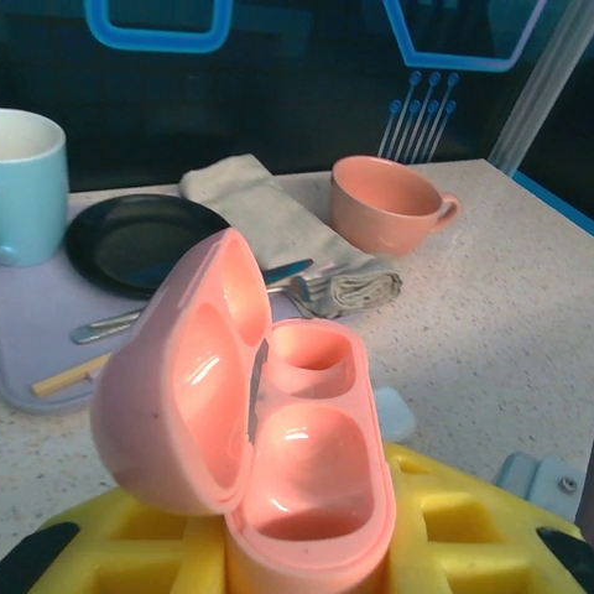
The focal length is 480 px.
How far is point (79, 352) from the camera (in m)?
0.347
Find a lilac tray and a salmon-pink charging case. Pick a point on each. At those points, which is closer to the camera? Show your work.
Lilac tray: at (30, 308), depth ~ 36.7 cm
Salmon-pink charging case: at (286, 460), depth ~ 7.0 cm
Compare the depths: 7.0 < 36.7
Closer: salmon-pink charging case
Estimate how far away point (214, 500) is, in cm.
5.8
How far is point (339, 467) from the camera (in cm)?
7.0
